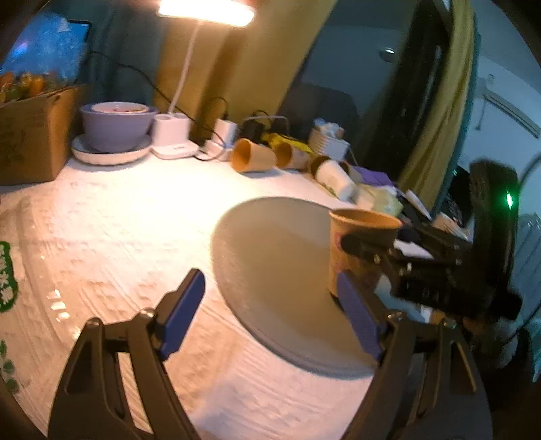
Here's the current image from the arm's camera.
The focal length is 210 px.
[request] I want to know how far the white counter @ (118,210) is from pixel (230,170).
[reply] Roughly 25.6 cm.
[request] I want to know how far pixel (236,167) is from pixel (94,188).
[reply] Roughly 28.6 cm.
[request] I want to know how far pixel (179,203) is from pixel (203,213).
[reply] Roughly 3.8 cm.
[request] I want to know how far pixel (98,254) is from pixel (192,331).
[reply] Roughly 12.0 cm.
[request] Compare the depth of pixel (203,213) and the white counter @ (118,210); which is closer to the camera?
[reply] It looks like the white counter @ (118,210) is nearer.
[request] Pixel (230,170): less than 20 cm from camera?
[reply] No.
